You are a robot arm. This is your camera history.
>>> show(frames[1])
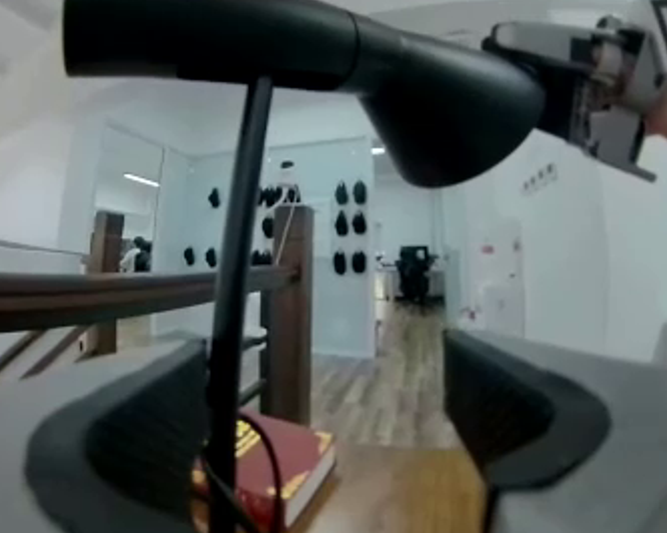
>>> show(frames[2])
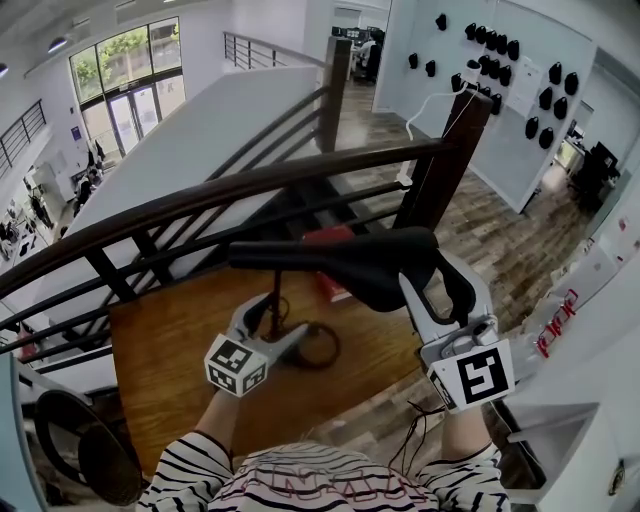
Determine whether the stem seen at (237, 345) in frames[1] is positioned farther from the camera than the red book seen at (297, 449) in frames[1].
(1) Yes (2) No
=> 2
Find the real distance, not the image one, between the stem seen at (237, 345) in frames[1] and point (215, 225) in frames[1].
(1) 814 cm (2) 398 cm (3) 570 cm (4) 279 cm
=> 2
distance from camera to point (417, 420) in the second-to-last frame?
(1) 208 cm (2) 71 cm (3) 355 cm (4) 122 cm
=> 1
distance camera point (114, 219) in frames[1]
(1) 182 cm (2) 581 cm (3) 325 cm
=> 1
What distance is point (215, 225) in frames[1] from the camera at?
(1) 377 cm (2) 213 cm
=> 1
